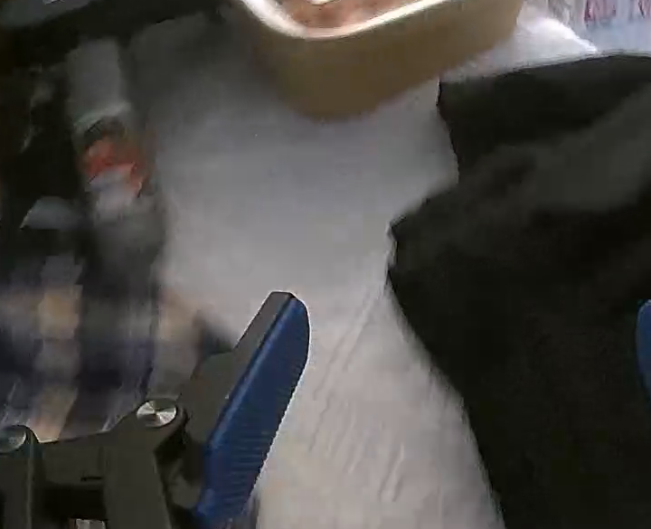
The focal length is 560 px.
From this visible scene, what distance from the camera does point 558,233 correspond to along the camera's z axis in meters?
0.176

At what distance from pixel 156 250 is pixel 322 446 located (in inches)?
4.15

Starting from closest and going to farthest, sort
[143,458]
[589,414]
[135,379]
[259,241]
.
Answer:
[143,458] < [589,414] < [135,379] < [259,241]

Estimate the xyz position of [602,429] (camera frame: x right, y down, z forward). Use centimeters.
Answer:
(8.1, 5.4, 15.3)

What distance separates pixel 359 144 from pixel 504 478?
0.525ft

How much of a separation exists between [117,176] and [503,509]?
186 millimetres

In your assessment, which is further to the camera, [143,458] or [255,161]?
[255,161]

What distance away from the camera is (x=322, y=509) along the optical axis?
0.573 feet

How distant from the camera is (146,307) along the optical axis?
20.8 cm

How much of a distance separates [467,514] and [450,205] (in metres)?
0.111

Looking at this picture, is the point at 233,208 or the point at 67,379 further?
the point at 233,208

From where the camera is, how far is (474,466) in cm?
17.2

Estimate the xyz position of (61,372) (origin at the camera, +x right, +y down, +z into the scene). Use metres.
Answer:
(-0.100, 0.043, 0.190)

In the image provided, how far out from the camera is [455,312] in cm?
18.7

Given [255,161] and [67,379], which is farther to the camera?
[255,161]

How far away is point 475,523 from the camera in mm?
162

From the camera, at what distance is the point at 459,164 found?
0.230 meters

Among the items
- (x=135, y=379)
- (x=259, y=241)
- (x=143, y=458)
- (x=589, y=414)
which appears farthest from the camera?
(x=259, y=241)

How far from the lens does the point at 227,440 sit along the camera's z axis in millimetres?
84

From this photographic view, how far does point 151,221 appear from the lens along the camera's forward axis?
22.8cm

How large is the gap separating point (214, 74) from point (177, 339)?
167 mm

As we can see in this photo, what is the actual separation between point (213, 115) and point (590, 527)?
251 millimetres

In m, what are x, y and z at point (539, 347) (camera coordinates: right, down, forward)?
(0.068, 0.029, 0.172)
